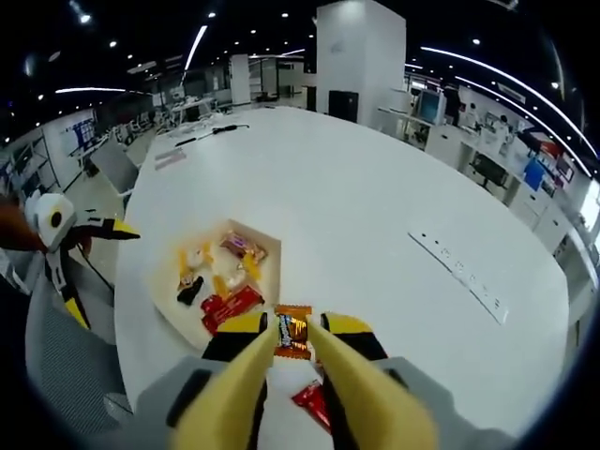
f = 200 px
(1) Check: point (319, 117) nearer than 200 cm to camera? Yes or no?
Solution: Yes
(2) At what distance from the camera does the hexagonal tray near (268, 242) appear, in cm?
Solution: That's 30.8 cm.
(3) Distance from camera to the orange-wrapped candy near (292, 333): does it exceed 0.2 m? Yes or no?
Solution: No
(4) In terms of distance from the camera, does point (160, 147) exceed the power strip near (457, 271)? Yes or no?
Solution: Yes
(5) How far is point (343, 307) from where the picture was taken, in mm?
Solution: Roughly 254 mm from the viewpoint.
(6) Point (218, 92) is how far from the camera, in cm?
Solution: Maybe 466.9 cm.
